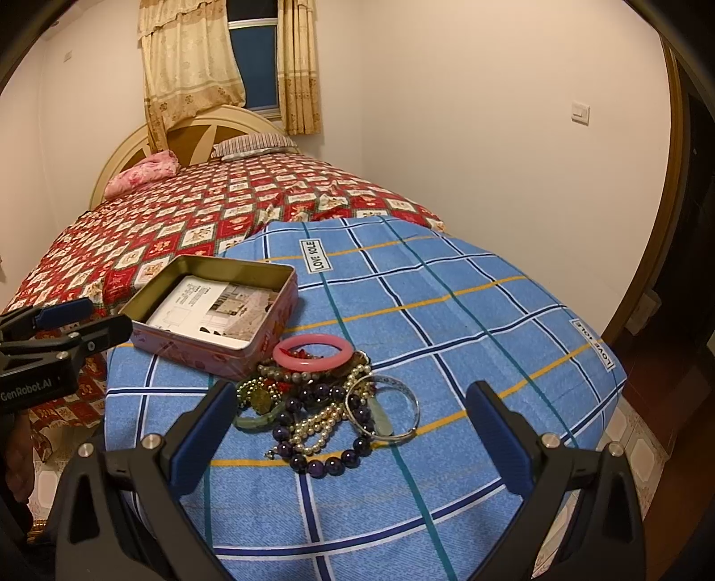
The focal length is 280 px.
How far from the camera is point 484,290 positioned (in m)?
0.350

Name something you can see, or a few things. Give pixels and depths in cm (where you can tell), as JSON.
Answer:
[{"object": "pink bangle", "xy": [313, 351]}, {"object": "light switch", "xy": [580, 112]}, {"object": "green jade bracelet", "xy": [257, 418]}, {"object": "silver bangle", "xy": [389, 409]}, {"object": "red patterned quilt", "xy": [201, 215], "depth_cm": 64.0}, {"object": "open pink tin box", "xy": [250, 353], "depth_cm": 23.3}]

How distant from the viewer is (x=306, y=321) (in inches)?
12.75

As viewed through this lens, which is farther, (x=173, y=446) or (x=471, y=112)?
(x=471, y=112)

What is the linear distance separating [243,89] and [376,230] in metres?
2.206

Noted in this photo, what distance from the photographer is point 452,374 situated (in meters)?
0.252

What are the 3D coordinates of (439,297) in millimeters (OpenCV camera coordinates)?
(120, -10, 349)

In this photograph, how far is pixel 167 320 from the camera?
0.307 metres

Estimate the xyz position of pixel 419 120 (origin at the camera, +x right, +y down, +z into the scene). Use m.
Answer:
(0.484, -1.250, 1.503)

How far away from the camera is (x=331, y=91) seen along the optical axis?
190.8cm

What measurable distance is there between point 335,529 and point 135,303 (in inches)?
13.18

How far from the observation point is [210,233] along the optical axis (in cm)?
54.2

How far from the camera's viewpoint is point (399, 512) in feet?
0.484

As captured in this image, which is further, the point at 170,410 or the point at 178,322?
the point at 178,322

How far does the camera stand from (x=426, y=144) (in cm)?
154.1

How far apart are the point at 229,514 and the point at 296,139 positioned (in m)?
2.549

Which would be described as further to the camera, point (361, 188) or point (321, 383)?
point (361, 188)

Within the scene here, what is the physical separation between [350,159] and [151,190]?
182.7 cm
